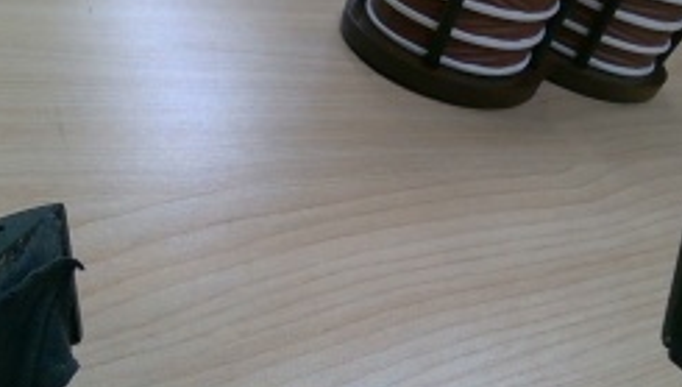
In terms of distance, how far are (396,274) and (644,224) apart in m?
0.123

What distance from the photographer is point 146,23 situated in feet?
0.867

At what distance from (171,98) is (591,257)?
16.6cm

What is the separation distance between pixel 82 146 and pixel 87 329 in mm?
73

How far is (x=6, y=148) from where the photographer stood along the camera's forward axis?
183 millimetres

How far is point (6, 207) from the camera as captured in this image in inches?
6.54

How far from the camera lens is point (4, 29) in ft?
0.759

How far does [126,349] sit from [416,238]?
0.102m

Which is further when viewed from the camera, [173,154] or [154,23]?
[154,23]

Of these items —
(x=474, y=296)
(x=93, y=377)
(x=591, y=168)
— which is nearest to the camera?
(x=93, y=377)

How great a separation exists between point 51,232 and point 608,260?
199 millimetres

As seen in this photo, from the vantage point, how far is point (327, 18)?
0.321 m

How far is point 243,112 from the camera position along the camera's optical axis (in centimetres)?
23.3

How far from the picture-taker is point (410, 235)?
0.673 feet

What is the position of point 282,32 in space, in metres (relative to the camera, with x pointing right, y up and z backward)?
(-0.029, 0.078, -0.294)

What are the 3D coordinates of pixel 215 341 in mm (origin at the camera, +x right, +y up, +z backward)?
(-32, -38, -153)

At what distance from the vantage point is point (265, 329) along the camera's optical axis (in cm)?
16.0

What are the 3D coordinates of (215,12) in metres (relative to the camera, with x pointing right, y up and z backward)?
(-0.061, 0.087, -0.290)

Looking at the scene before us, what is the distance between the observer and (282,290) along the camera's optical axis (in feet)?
0.561

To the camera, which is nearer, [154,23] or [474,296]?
[474,296]

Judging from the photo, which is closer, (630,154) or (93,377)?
(93,377)

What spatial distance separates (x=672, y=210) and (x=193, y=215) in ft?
0.669

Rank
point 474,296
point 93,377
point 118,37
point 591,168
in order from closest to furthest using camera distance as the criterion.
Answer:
point 93,377, point 474,296, point 118,37, point 591,168
